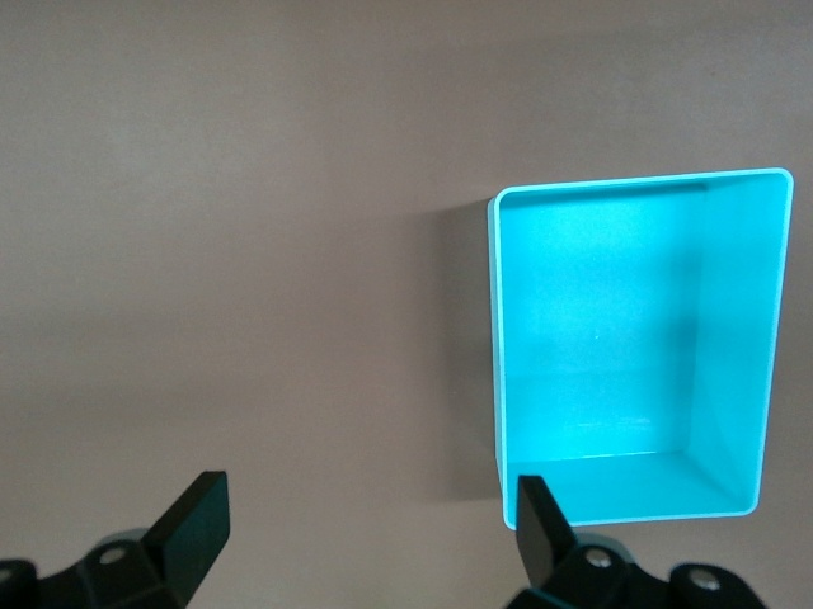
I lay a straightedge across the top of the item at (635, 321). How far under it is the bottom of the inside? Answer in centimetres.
9.8
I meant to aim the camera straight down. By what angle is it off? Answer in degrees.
13
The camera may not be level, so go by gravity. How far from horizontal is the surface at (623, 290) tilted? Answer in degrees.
0
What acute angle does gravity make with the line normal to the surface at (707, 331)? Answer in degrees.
84
